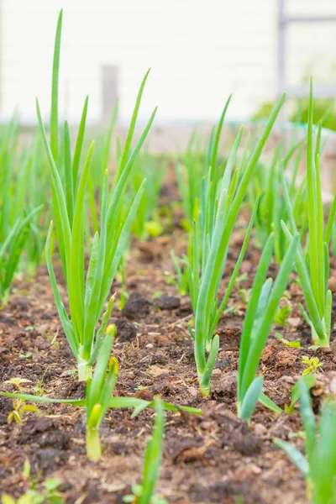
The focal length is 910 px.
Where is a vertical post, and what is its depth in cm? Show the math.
Pixel: (108, 91)
Endpoints: (105, 125), (110, 65)
Span in pixels = sqrt((110 - 105)^2 + (125 - 65)^2) = 60 px
Physical span: about 30.0 cm
Distance from the camera = focal length * physical span / span in pixels = 910 * 30.0 / 60 = 455.0 cm
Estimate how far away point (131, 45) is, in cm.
562.1
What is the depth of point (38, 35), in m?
5.668
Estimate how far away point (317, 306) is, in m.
1.348
